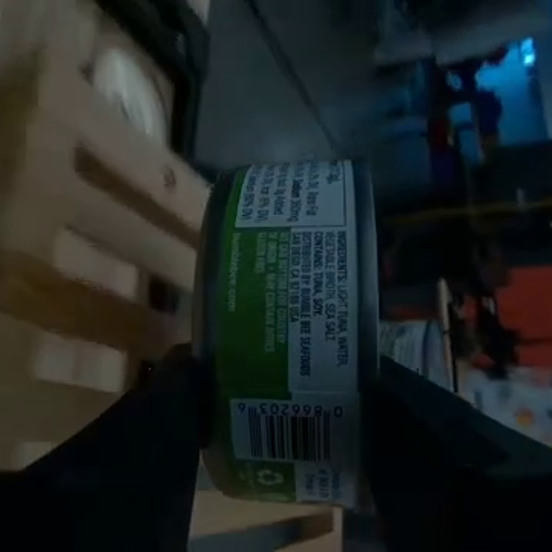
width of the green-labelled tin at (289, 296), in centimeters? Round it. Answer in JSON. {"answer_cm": 3}
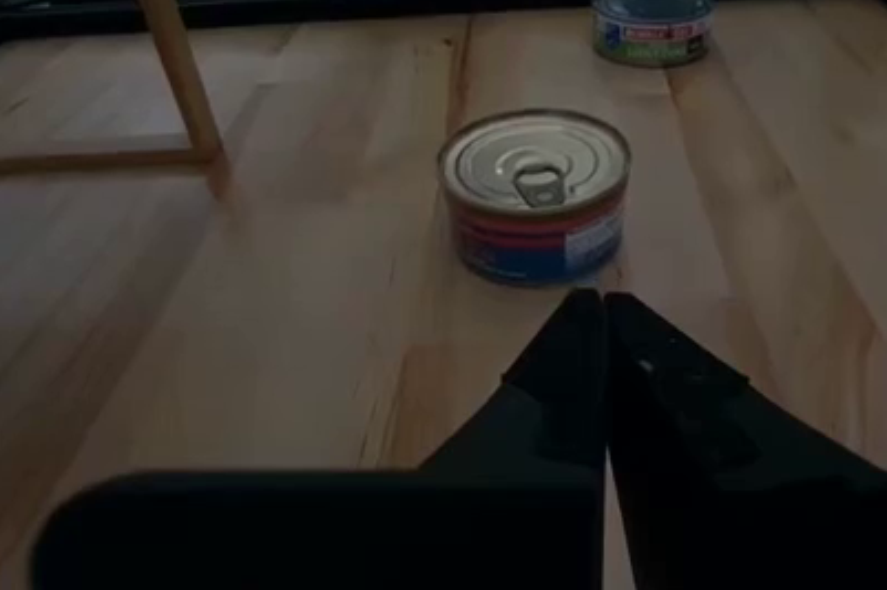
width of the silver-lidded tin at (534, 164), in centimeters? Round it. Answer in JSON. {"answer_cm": 7}
